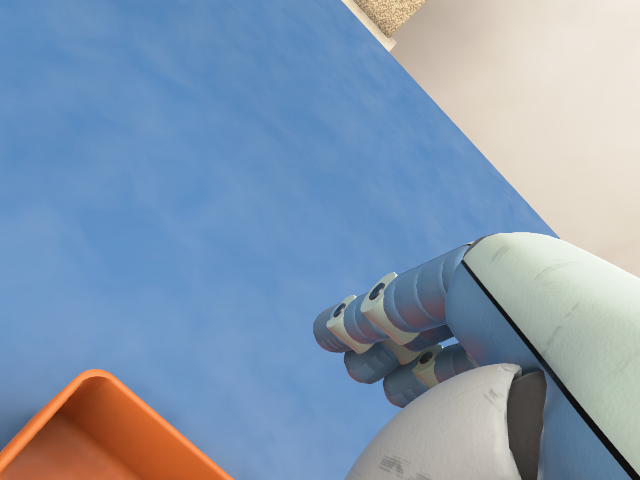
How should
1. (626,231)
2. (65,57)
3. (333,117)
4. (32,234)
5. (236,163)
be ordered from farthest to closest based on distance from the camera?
(626,231) → (333,117) → (236,163) → (65,57) → (32,234)

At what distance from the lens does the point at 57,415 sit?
0.243 meters

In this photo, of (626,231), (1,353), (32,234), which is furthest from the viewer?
(626,231)

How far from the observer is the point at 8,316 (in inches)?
10.12

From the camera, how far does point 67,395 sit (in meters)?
0.206

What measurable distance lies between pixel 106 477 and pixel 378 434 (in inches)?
7.89

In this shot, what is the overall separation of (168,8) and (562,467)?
44.3 centimetres

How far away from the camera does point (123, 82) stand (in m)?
0.371

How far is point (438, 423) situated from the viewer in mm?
76

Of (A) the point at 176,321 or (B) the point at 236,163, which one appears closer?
(A) the point at 176,321

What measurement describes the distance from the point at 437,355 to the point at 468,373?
9.5 centimetres

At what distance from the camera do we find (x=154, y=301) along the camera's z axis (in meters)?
0.307

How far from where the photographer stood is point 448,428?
7.5 centimetres

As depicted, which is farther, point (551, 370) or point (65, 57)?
point (65, 57)

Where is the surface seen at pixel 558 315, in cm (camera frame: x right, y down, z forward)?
(3.1, 1.0, 7.9)

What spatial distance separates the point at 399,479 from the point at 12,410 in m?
0.214

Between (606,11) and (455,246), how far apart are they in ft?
3.941

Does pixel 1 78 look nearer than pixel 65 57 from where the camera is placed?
Yes

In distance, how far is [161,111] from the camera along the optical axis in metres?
0.380

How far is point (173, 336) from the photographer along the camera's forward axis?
304 mm

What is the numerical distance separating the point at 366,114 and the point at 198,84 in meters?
0.183

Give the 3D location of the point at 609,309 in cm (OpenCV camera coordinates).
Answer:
(3.6, 0.9, 7.4)

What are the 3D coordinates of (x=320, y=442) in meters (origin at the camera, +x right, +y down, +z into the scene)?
(0.000, 0.111, 0.330)
